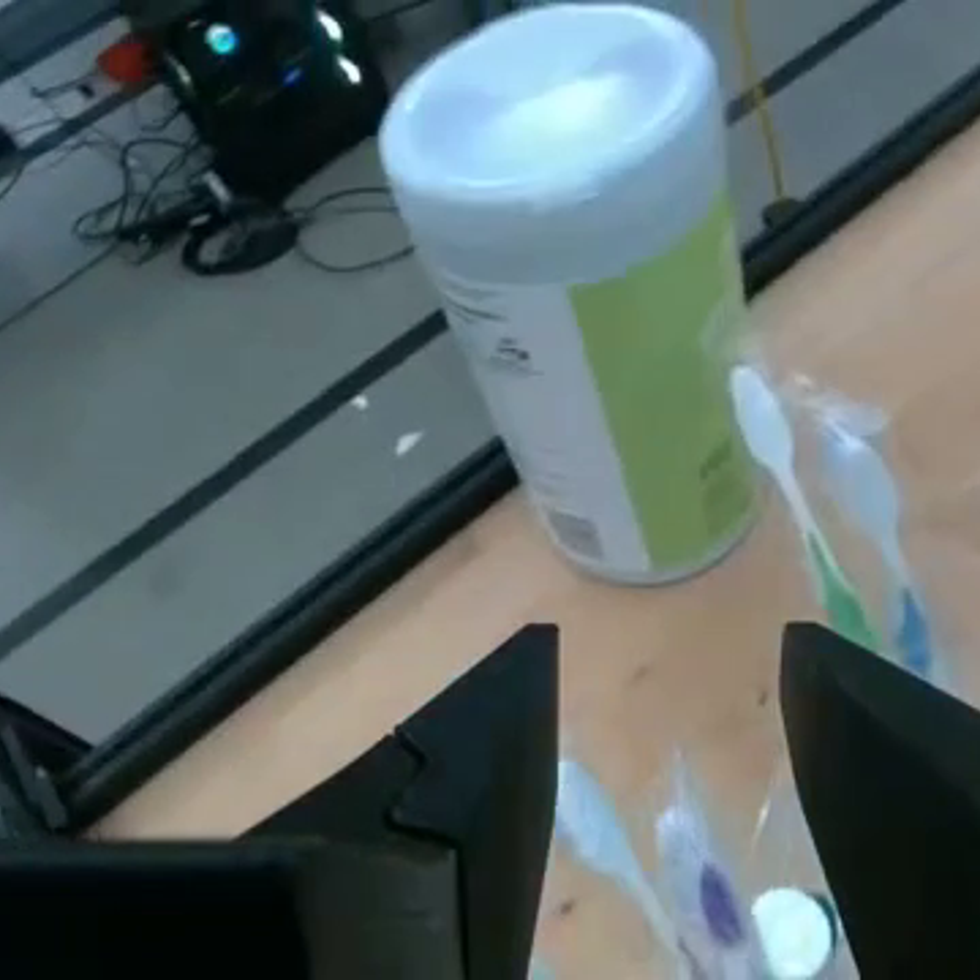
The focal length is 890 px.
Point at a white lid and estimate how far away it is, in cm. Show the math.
Position in the image: (556, 121)
Opposite edges: (383, 139), (718, 99)
Size in the image = sqrt((718 - 383)^2 + (139 - 99)^2) = 337 px
Real size ≈ 10.0 cm
Depth = focal length * real size / size in the image = 890 * 10.0 / 337 = 26.4 cm
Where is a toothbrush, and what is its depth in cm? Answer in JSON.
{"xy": [760, 417], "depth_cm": 26.7}
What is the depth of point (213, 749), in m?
0.406
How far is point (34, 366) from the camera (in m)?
2.176
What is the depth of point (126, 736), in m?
0.399
